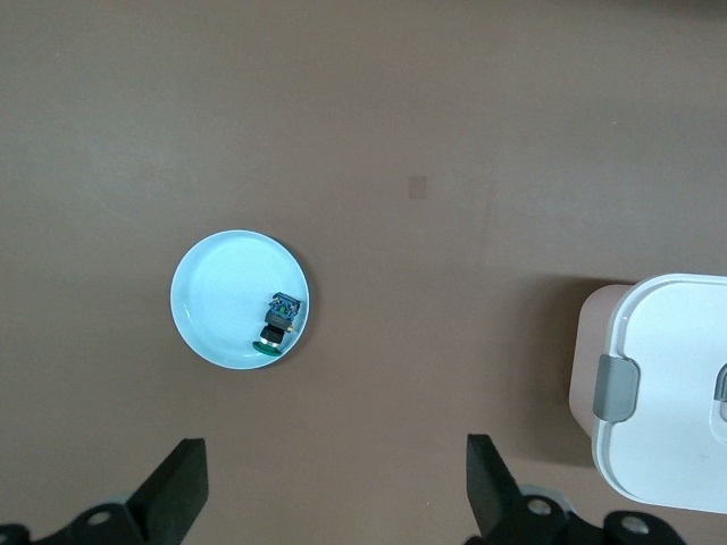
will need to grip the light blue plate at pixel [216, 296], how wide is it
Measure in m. My estimate is 0.186 m.
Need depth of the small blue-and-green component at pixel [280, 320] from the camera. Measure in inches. Estimated at 22.3 in.
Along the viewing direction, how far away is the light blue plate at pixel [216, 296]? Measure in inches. It's 23.5 in away.
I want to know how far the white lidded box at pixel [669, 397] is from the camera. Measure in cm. Maybe 43.6 cm.
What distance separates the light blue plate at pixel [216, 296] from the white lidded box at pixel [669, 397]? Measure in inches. Roughly 21.3 in in a straight line.
